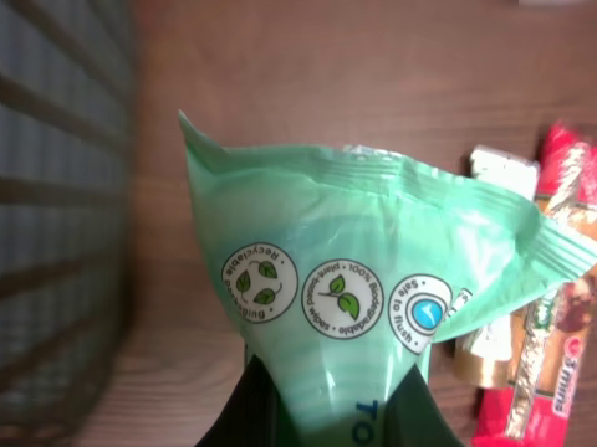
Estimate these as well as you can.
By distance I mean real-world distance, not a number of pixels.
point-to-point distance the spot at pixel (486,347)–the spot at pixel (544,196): 0.155 m.
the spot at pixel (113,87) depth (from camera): 0.292 m.
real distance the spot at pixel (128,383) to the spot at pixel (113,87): 0.258 m.
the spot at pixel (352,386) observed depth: 0.069 m.
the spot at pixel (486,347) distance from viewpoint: 0.342 m.
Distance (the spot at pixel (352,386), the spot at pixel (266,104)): 0.341 m.
